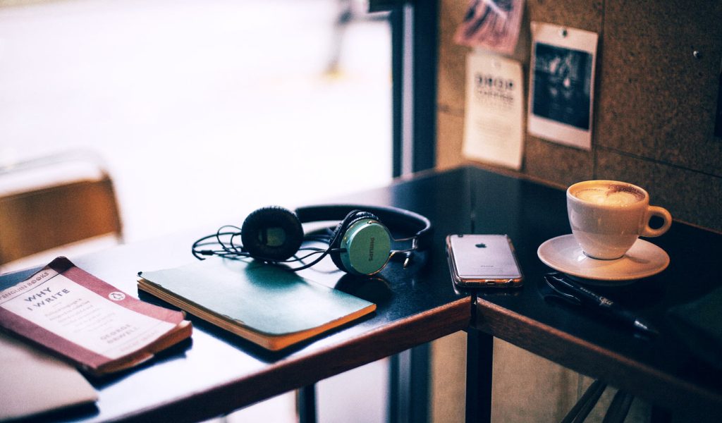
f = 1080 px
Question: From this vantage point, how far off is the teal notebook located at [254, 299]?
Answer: about 104.0cm

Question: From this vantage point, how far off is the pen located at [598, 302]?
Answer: about 101.5cm

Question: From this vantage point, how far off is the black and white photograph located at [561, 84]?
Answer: about 132.8cm

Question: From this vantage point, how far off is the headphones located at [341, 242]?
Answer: about 109.8cm

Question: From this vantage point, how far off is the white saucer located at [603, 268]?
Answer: about 106.1cm

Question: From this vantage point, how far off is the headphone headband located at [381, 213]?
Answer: about 122.7cm

